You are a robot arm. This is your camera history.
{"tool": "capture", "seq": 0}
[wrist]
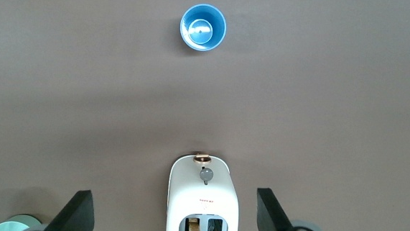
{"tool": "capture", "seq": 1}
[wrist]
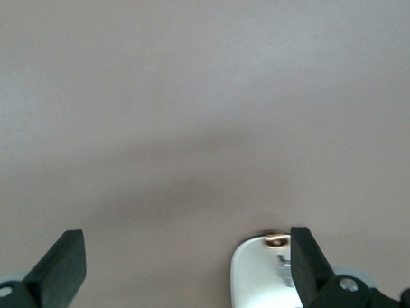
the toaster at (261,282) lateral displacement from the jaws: 7.6 centimetres to the right.
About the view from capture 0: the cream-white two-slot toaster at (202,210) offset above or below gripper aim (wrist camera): 18.5 centimetres down.
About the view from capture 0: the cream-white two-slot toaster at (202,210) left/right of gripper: Right.
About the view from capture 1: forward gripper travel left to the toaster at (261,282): 24.7 centimetres.
